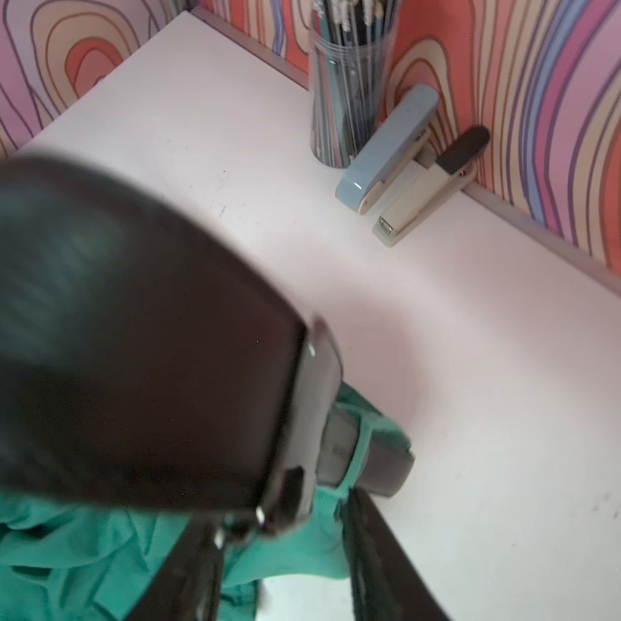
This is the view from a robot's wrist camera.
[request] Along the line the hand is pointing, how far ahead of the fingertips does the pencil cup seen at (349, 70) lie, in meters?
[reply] The pencil cup seen at (349, 70): 0.340 meters.
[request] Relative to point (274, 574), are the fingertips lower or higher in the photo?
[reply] In the photo, the fingertips appear higher than point (274, 574).
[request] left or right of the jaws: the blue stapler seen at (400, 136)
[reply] I'm going with right.
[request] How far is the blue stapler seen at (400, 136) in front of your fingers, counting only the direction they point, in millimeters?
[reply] Approximately 379 millimeters.
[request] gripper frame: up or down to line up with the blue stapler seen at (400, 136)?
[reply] It's up.
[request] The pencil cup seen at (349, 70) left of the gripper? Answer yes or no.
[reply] No.
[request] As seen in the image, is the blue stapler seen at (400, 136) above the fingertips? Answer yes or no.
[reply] Yes.
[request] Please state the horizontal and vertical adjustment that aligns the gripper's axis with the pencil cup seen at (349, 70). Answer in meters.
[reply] The gripper should go 0.055 meters to the right and 0.132 meters up.
